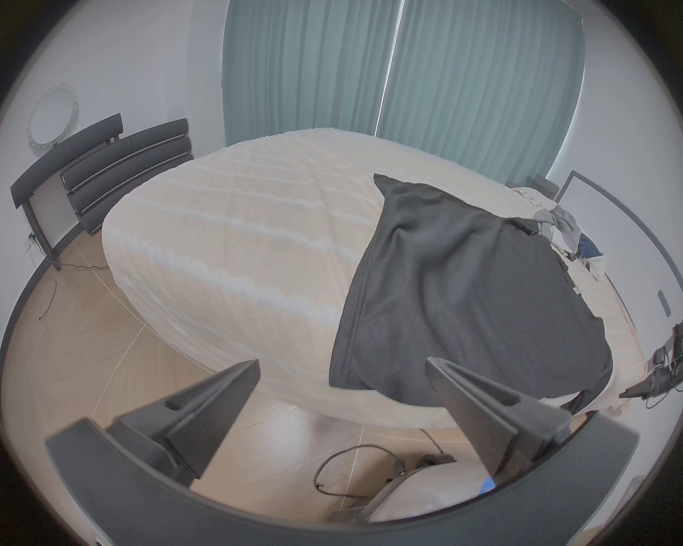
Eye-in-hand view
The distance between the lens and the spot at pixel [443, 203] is 31.9 centimetres.
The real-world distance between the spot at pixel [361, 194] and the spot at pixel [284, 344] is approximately 26.3 centimetres.
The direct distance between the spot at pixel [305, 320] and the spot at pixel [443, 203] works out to 33.2 centimetres.
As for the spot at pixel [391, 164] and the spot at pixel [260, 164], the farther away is the spot at pixel [391, 164].
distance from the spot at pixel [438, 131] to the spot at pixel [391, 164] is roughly 127.5 centimetres
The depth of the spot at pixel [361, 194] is 30.5 centimetres.
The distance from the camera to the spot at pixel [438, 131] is 119.7 centimetres.
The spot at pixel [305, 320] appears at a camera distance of 15.1 centimetres.
